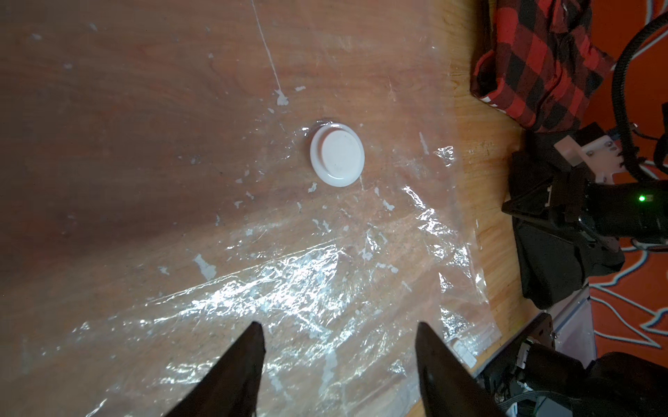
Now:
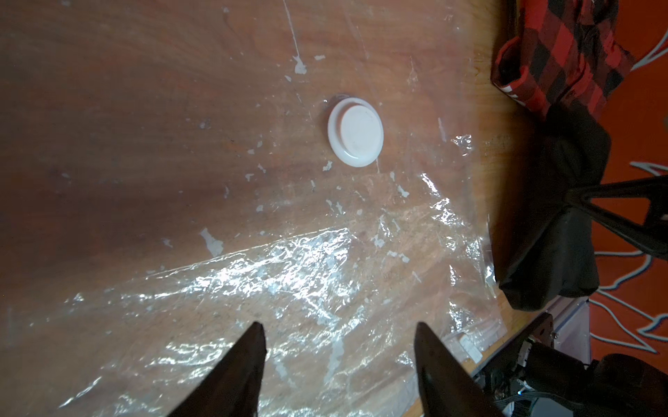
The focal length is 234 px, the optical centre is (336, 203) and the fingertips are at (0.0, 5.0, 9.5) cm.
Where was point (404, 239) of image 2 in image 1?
[392, 251]
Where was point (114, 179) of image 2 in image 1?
[114, 216]
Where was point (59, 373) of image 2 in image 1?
[68, 397]
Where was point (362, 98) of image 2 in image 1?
[342, 122]
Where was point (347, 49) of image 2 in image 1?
[325, 78]
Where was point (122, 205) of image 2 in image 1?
[122, 240]
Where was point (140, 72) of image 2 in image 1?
[135, 119]
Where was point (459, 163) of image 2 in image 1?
[443, 174]
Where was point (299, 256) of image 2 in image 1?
[288, 274]
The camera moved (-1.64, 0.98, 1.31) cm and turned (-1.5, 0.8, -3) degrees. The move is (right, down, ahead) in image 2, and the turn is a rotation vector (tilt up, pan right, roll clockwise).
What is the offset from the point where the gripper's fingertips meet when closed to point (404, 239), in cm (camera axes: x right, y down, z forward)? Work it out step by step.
In image 1: (392, 251)
Lens distortion: small
Without the rotation = (392, 251) rotated by (1.5, -0.8, 3) degrees = (386, 247)
Parallax in x = 386 - 404 = -18 px
Pixels from centre = 386 - 336 = 50 px
Depth = (focal length * move right - pixels from centre * move ahead) / parallax = (234 * (-1.64) - 50 * 1.31) / (-18) = (-383.76 - 65.5) / (-18) = -449.26 / (-18) = 25.0 cm
Right of the camera ~ 7.3 cm
Down from the camera ~ 3.7 cm
Offset = (right, down, depth) - fingertips = (7.3, 3.7, 25.0) - (0.0, 5.0, 9.5) = (7.3, -1.3, 15.5) cm
Between the fingers? no
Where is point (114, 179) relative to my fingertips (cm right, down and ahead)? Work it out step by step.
In image 1: (114, 216)
Lens distortion: small
Without the rotation = (114, 216) rotated by (1.5, -0.8, 3) degrees = (108, 198)
Parallax in y = 198 - 179 = 19 px
Pixels from centre = 198 - 203 = -5 px
Depth = (focal length * move down - pixels from centre * move ahead) / parallax = (234 * 0.98 - (-5) * 1.31) / 19 = (229.32 - (-6.55)) / 19 = 235.87 / 19 = 12.4 cm
Right of the camera = (x - centre x) * depth / focal length = (114 - 336) * 12.4 / 234 = -11.8 cm
Down from the camera = (y - centre y) * depth / focal length = (179 - 203) * 12.4 / 234 = -1.3 cm
Offset = (right, down, depth) - fingertips = (-11.8, -1.3, 12.4) - (0.0, 5.0, 9.5) = (-11.8, -6.3, 2.9) cm
Between the fingers? no
